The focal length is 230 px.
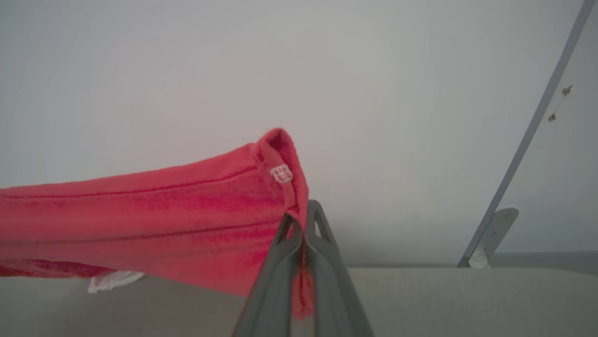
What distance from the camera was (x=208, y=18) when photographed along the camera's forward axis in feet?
0.73

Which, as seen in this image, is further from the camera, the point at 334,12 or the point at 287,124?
the point at 287,124

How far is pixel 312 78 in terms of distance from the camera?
10.09 inches

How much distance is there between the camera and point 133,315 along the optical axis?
0.865 feet

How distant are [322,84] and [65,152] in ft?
1.30

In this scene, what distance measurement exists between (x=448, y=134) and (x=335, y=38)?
0.609 feet

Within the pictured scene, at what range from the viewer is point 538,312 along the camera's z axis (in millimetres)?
204

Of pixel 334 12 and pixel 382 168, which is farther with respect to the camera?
pixel 382 168

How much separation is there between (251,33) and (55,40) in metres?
0.23

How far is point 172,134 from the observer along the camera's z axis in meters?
0.31

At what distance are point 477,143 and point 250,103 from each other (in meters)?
0.30

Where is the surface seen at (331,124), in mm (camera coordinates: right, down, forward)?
(42, -54, 289)

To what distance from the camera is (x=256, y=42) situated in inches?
9.32

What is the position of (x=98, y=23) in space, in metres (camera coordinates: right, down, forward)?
(-0.209, -0.152, 0.230)

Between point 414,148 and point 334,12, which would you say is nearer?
point 334,12

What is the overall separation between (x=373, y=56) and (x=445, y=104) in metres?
0.11

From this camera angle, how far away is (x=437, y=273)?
0.25m

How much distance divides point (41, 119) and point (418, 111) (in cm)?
50.2

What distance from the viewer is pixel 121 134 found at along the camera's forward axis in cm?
31.4

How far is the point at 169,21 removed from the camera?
22.7 centimetres

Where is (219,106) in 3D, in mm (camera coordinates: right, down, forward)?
(-96, -76, 282)
